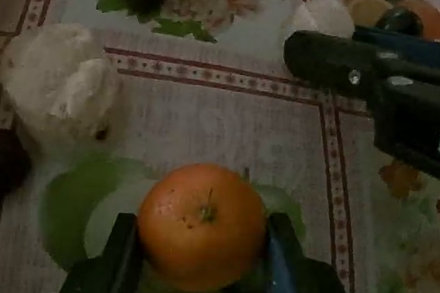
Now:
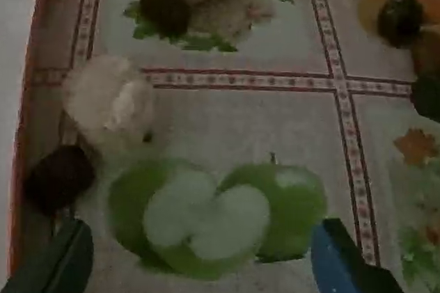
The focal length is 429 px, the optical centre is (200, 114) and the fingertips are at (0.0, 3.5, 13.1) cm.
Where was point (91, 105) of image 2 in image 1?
[36, 82]
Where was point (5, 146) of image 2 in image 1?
out of view
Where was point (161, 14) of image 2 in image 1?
out of view
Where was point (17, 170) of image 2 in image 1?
out of view
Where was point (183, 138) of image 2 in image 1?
[144, 138]
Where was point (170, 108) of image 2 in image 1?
[132, 99]
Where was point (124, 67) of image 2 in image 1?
[84, 39]
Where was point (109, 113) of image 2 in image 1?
[58, 95]
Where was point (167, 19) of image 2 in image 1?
out of view
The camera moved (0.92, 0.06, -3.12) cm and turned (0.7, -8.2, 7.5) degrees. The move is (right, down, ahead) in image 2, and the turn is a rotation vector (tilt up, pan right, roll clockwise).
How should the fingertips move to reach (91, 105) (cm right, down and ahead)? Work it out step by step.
Same point in image 1: (36, 82)
Lens distortion: too large to triangulate
Depth by eye ≈ 14.6 cm
Right of the camera = (x − centre x) × depth ÷ focal length = (91 − 200) × 14.6 ÷ 429 = -3.7 cm
Down from the camera = (y − centre y) × depth ÷ focal length = (105 − 114) × 14.6 ÷ 429 = -0.3 cm
Offset = (right, down, depth) − fingertips = (-3.7, -0.3, 14.6) − (0.0, 3.5, 13.1) = (-3.7, -3.8, 1.5) cm
Between the fingers? no
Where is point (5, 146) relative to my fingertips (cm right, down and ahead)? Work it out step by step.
Same point in image 1: out of view, so can't triangulate
Depth by eye ≈ 15.9 cm
Right of the camera ≈ -7.8 cm
Down from the camera ≈ 1.3 cm
Offset = (right, down, depth) − fingertips = (-7.8, 1.3, 15.9) − (0.0, 3.5, 13.1) = (-7.8, -2.2, 2.8) cm
Between the fingers? no
